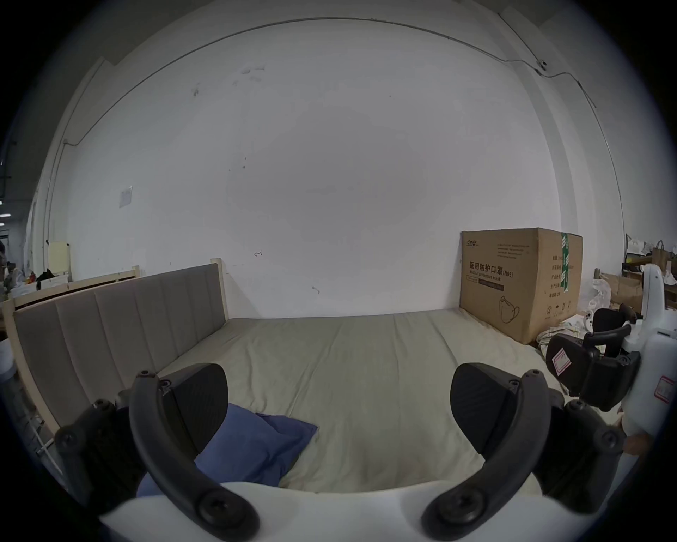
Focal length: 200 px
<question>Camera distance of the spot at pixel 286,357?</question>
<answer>about 701 mm</answer>
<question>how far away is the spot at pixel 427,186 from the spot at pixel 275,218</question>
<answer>about 920 mm</answer>
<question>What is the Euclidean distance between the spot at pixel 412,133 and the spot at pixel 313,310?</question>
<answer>about 1261 mm</answer>
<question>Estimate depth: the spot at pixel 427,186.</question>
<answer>about 1068 mm</answer>
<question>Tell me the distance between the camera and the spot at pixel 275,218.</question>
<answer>about 1078 mm</answer>
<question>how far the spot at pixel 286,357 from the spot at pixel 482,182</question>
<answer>about 1553 mm</answer>
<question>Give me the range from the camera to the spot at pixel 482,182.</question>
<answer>about 1056 mm</answer>
